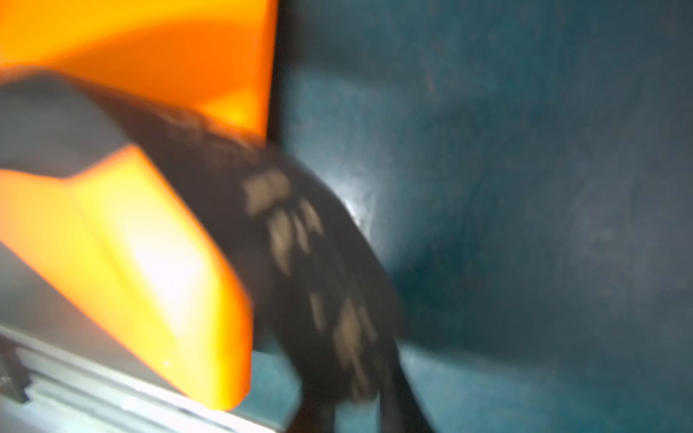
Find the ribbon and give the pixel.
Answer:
(300,243)

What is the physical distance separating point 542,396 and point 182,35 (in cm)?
17.3

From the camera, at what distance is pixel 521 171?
2.97 inches

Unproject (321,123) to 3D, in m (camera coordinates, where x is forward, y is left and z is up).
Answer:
(0.087, 0.012, 0.029)

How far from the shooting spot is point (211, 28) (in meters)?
0.071

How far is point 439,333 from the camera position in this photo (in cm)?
10.0

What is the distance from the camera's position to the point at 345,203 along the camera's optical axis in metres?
0.094

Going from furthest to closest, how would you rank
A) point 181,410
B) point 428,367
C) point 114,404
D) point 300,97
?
1. point 114,404
2. point 181,410
3. point 428,367
4. point 300,97

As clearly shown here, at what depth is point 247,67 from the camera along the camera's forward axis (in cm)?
7.4

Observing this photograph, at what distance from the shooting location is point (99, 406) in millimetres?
209

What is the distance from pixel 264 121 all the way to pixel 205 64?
2.2 cm

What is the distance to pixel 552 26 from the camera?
2.52 inches

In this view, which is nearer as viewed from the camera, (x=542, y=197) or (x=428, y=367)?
(x=542, y=197)

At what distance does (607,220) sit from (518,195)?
0.084 ft

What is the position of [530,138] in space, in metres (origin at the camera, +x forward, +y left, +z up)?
(0.072, -0.053, 0.020)

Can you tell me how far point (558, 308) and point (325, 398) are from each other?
3.26 inches

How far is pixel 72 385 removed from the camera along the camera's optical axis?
21.4cm

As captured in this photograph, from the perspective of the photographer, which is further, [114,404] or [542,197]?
[114,404]
